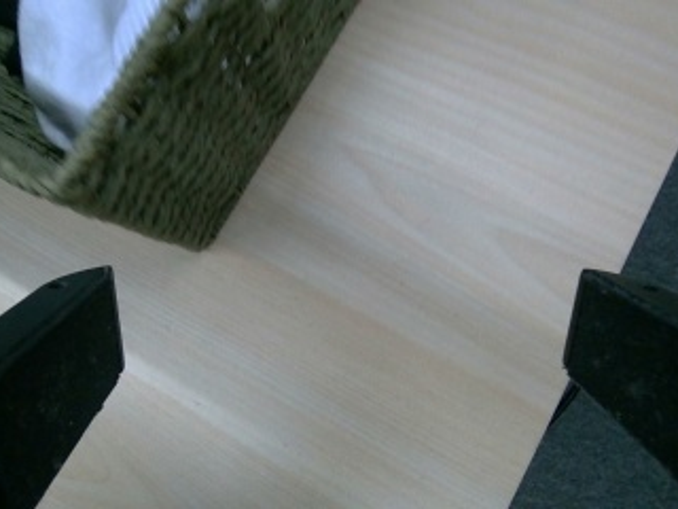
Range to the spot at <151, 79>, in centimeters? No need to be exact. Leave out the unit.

12

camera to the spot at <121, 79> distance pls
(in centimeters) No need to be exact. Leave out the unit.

11

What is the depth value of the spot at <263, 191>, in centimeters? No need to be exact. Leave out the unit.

23

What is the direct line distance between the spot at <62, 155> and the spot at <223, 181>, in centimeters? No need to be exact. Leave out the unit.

10

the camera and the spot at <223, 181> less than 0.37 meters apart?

Yes.

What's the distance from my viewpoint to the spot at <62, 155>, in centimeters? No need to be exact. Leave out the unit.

23

